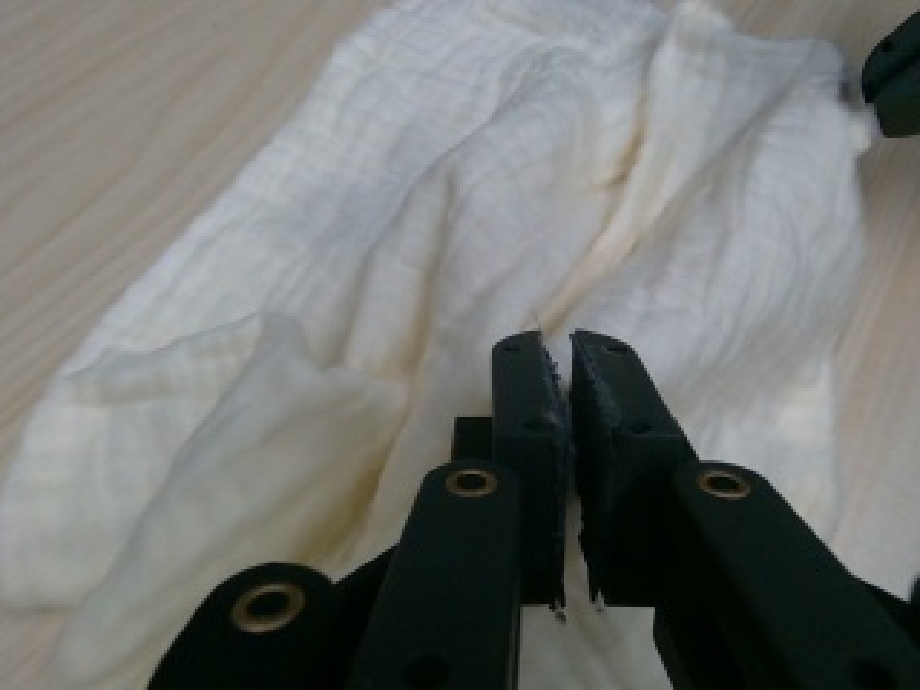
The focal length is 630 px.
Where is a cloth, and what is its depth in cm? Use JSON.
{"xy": [559, 165], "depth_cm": 17.5}
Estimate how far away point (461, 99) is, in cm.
22.2
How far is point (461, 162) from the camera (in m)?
0.164
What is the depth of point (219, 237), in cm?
18.6
